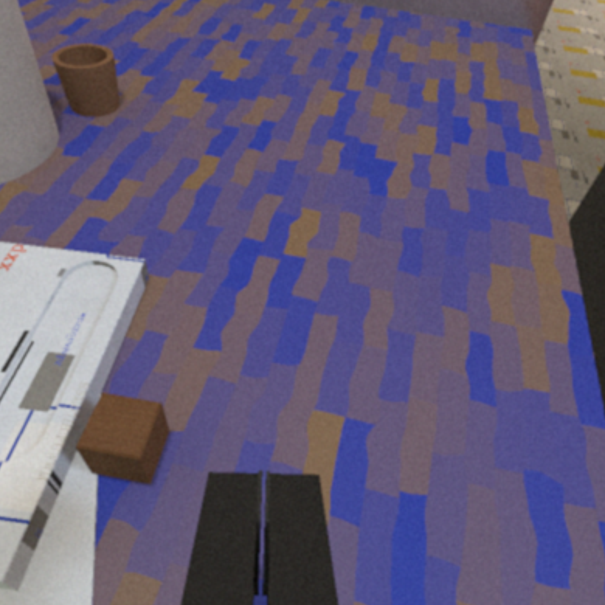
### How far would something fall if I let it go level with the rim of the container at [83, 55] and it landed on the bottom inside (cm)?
3.7

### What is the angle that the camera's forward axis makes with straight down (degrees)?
44

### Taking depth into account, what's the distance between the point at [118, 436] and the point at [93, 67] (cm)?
32.2

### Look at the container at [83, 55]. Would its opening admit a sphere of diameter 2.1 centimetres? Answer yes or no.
yes

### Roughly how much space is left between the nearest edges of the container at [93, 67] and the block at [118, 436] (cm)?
29.7

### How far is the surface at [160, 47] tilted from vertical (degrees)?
90

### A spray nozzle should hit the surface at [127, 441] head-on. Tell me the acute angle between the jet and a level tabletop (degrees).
90

